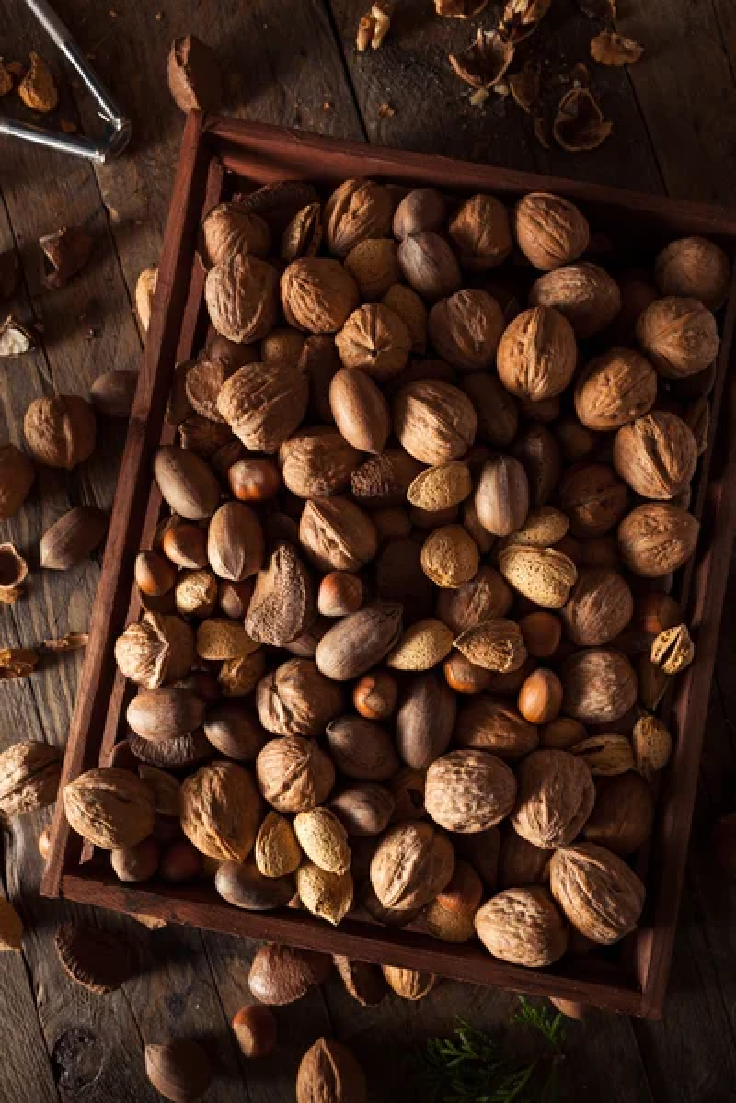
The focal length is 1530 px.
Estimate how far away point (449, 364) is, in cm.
63.8
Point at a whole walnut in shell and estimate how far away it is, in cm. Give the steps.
Location: (221, 811)
Endpoints: (214, 763), (227, 861)
Apparent size = √((227 − 214)² + (861 − 763)²) = 99 px
Actual size ≈ 4.0 cm
Distance from the camera = focal length × actual size / apparent size = 1530 × 4.0 / 99 = 61.8 cm
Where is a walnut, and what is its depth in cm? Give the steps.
Location: (552, 798)
Endpoints: (543, 848), (560, 750)
Apparent size = √((560 − 543)² + (848 − 750)²) = 99 px
Actual size ≈ 4.0 cm
Distance from the camera = focal length × actual size / apparent size = 1530 × 4.0 / 99 = 61.8 cm
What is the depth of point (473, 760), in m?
0.614
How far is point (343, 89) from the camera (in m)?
0.719
